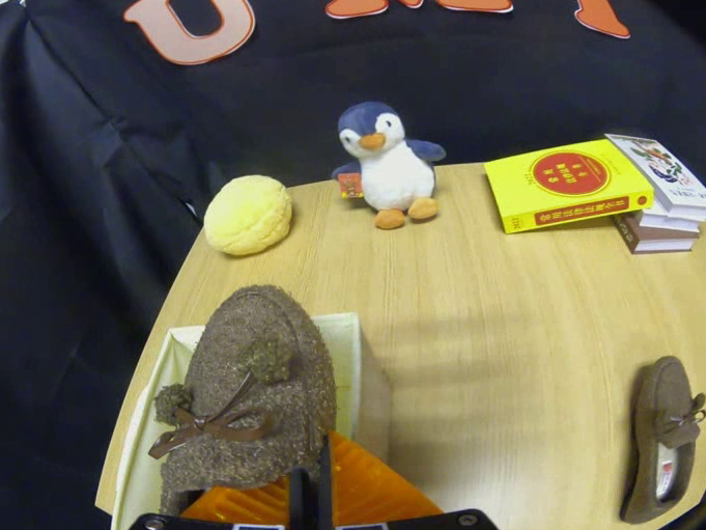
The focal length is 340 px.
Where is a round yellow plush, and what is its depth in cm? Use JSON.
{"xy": [245, 222], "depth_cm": 54.6}
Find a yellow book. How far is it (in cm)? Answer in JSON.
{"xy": [568, 183], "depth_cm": 38.2}
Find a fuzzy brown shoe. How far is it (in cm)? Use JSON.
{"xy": [250, 409], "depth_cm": 12.2}
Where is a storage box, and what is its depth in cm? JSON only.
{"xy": [361, 378], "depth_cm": 23.0}
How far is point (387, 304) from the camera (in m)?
0.455
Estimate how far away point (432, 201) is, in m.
0.496
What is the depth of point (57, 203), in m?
0.723
